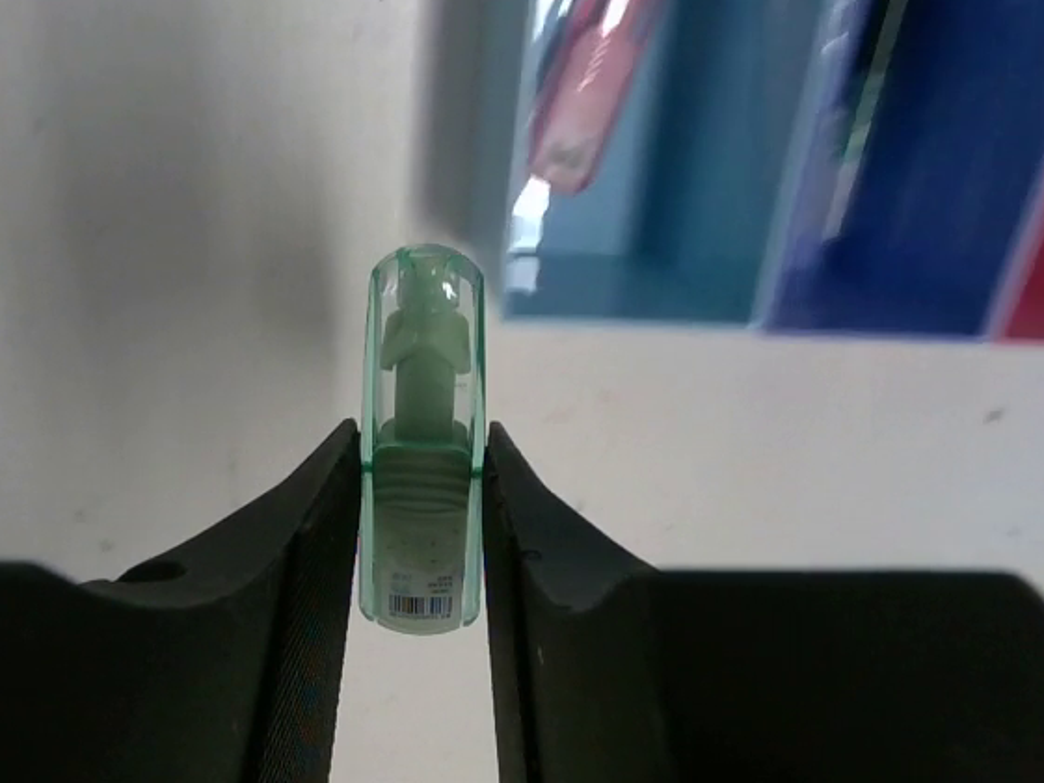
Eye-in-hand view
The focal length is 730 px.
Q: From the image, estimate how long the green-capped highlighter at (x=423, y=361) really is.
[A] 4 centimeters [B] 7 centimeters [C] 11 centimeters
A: B
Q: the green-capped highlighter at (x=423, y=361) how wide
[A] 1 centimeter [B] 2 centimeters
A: B
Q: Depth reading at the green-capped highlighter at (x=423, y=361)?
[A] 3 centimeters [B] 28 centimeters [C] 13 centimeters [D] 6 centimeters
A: C
